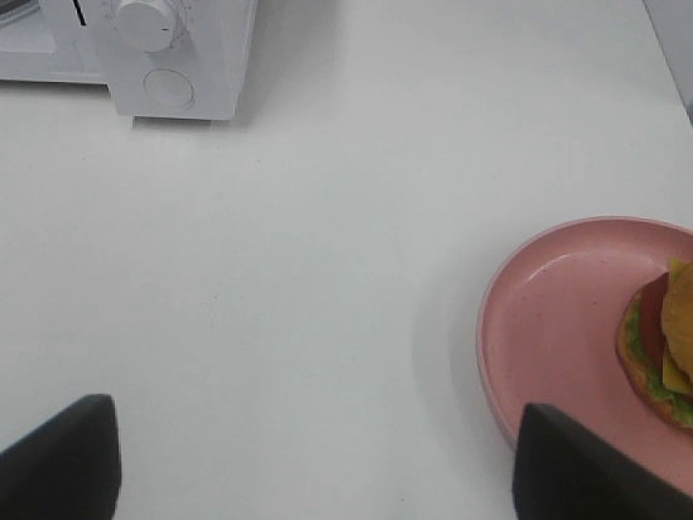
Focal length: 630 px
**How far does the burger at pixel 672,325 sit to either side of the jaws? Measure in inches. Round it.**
For the burger at pixel 672,325: 7in right.

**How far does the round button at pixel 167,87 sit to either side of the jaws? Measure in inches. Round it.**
For the round button at pixel 167,87: 4in left.

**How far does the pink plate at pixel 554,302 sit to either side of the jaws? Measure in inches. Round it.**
For the pink plate at pixel 554,302: 6in right.

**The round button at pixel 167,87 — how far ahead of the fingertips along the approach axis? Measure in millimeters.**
The round button at pixel 167,87: 388mm.

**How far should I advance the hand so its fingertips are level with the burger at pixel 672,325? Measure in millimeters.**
Still 201mm.

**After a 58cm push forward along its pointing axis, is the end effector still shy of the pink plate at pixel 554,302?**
nope

